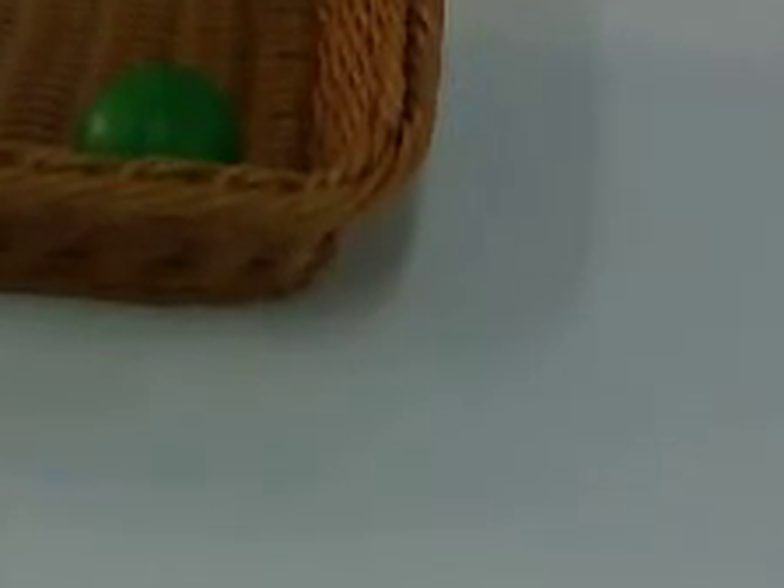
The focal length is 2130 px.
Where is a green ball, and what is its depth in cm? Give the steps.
Pixel: (162, 106)
Opposite edges: (90, 107), (237, 116)
Size in pixels = √((237 - 90)² + (116 - 107)²) = 147 px
True size ≈ 3.8 cm
Depth = focal length × true size / size in pixels = 2130 × 3.8 / 147 = 55.1 cm
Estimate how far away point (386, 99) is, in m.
0.532
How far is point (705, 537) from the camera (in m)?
0.519
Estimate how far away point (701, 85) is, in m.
0.631
